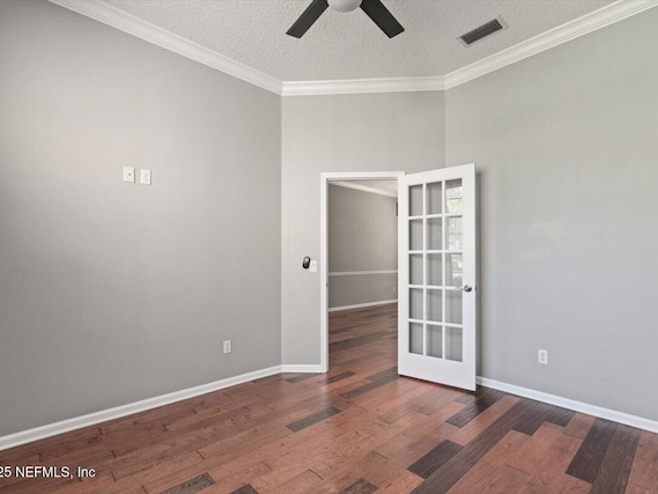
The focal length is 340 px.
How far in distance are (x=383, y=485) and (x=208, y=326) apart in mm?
2030

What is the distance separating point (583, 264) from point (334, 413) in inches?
91.2

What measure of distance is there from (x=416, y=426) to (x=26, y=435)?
2.66m

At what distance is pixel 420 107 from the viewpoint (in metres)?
3.62

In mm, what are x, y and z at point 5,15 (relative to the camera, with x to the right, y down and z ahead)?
(-2127, -1520, 2301)

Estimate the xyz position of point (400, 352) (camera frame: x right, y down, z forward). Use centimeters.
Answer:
(75, 110, 355)

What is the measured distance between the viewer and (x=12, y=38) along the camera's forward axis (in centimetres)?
232

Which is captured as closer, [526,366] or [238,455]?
[238,455]

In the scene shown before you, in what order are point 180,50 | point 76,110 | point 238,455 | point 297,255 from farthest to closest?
point 297,255 → point 180,50 → point 76,110 → point 238,455

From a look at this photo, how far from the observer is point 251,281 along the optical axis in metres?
3.49

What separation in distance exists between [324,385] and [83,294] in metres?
2.14

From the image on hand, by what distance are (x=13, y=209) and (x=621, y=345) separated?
4.39m

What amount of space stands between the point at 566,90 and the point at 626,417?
2583 millimetres

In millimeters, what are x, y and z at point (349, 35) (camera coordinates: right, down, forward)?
(177, -1785, 2878)

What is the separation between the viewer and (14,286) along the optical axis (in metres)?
2.32

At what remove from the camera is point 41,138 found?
95.0 inches

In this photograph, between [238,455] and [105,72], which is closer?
[238,455]

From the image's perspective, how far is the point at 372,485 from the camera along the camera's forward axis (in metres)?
1.84

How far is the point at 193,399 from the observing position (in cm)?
301

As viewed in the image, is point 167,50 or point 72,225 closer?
point 72,225

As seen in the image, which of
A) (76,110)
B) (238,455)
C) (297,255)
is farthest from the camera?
(297,255)

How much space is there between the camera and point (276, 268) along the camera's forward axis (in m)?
3.70

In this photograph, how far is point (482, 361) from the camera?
3.27m
